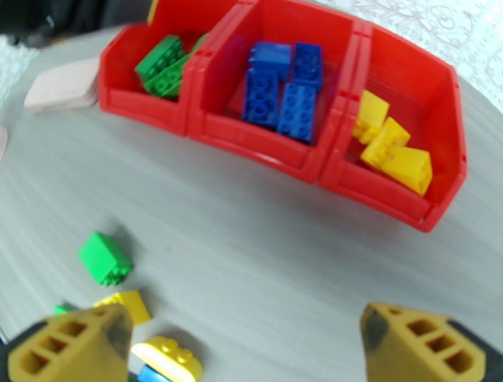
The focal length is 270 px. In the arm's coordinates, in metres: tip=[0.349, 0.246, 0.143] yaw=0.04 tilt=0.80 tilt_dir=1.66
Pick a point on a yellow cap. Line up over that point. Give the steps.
Yellow cap: at (166, 355)
Going straight down, the gripper lands at: (261, 298)
Gap right in the picture ≈ -0.076 m
Gap up in the picture ≈ -0.052 m
Picture right, in the arm's axes = (cos(yaw), sin(yaw)) = (cos(0.04), sin(0.04)) = (0.999, 0.040)
Picture up, in the arm's axes = (-sin(yaw), cos(yaw)) = (-0.040, 0.999)
Move = gap right × picture right + gap up × picture up = -0.076 × (0.999, 0.040) + (-0.052) × (-0.040, 0.999) = (-0.074, -0.055) m
Goal = tip + move = (0.349, 0.246) + (-0.074, -0.055) = (0.275, 0.191) m
Length of the move = √((-0.074)² + (-0.055)²) = 0.092 m
Lined up already (within 0.02 m)? 0.092 ≥ 0.02, so no
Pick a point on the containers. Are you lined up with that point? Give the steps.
Containers: at (251, 141)
Going straight down, the gripper lands at: (261, 298)
Gap right in the picture ≈ -0.004 m
Gap up in the picture ≈ 0.125 m
Picture right, in the arm's axes = (cos(yaw), sin(yaw)) = (cos(0.04), sin(0.04)) = (0.999, 0.040)
Picture up, in the arm's axes = (-sin(yaw), cos(yaw)) = (-0.040, 0.999)
Move = gap right × picture right + gap up × picture up = -0.004 × (0.999, 0.040) + 0.125 × (-0.040, 0.999) = (-0.009, 0.125) m
Goal = tip + move = (0.349, 0.246) + (-0.009, 0.125) = (0.340, 0.371) m
Length of the move = √((-0.009)² + 0.125²) = 0.125 m
Lined up (within 0.02 m)? 0.125 ≥ 0.02, so no
